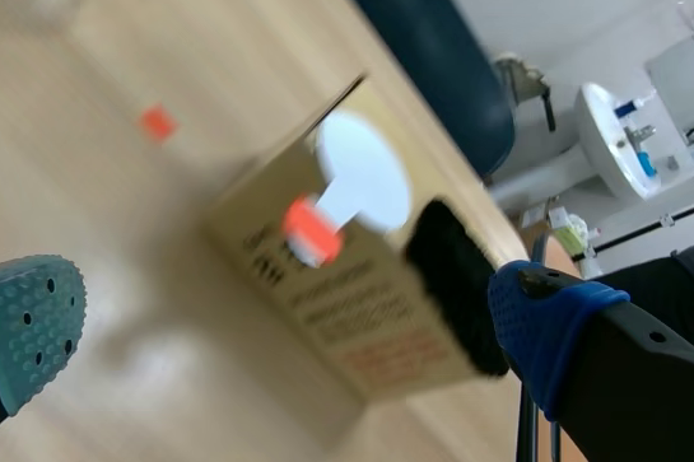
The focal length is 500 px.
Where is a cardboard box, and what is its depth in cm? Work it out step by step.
Position in the image: (363, 309)
Opposite edges: (281, 147), (473, 375)
Span in the image = sqrt((473 - 281)^2 + (375 - 147)^2) = 298 px
Physical span ≈ 16.9 cm
Distance = focal length * physical span / span in the image = 500 * 16.9 / 298 = 28.4 cm
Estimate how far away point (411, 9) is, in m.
0.644
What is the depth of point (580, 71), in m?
2.627
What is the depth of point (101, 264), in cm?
25.4
